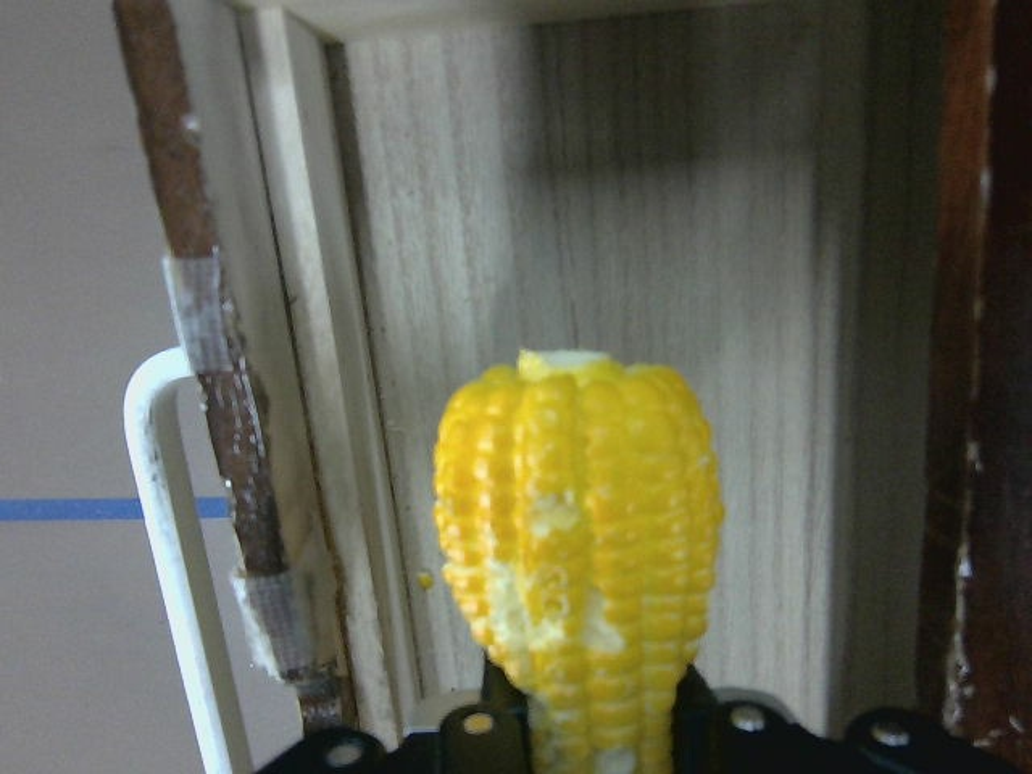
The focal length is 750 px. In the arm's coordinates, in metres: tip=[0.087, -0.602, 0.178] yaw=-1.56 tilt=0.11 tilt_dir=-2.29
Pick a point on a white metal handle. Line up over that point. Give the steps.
White metal handle: at (152, 420)
Where the gripper would land: (578, 658)
Offset right in the image ≈ -0.094 m
Offset up in the image ≈ 0.049 m
Image right, in the arm's axes = (cos(yaw), sin(yaw)) = (cos(-1.56), sin(-1.56)) = (0.011, -1.000)
Image up, in the arm's axes = (-sin(yaw), cos(yaw)) = (1.000, 0.011)
Move = offset right × image right + offset up × image up = -0.094 × (0.011, -1.000) + 0.049 × (1.000, 0.011) = (0.048, 0.095) m
Goal = tip + move = (0.087, -0.602) + (0.048, 0.095) = (0.135, -0.507) m
Distance to move = √(0.048² + 0.095²) = 0.106 m
Lined up to begin with (within 0.02 m)? 0.106 ≥ 0.02, so no
